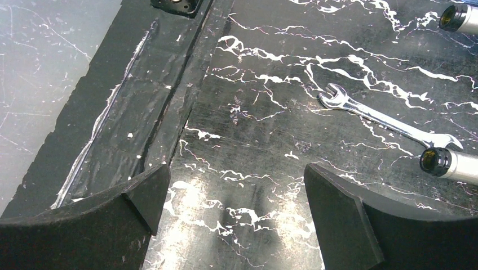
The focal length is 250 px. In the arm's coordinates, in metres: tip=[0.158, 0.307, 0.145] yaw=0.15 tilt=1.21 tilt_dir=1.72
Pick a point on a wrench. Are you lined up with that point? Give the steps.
Wrench: at (432, 140)
Where the gripper would land if lowered vertically: (235, 192)
Offset right in the image ≈ 0.232 m
Offset up in the image ≈ 0.057 m
Image right, in the arm's axes = (cos(yaw), sin(yaw)) = (cos(0.15), sin(0.15)) = (0.989, 0.149)
Image up, in the arm's axes = (-sin(yaw), cos(yaw)) = (-0.149, 0.989)
Move = offset right × image right + offset up × image up = 0.232 × (0.989, 0.149) + 0.057 × (-0.149, 0.989) = (0.221, 0.091) m
Goal = tip + move = (0.158, 0.307) + (0.221, 0.091) = (0.379, 0.398) m
Distance to move = √(0.221² + 0.091²) = 0.239 m
Lined up (within 0.02 m)? 0.239 ≥ 0.02, so no
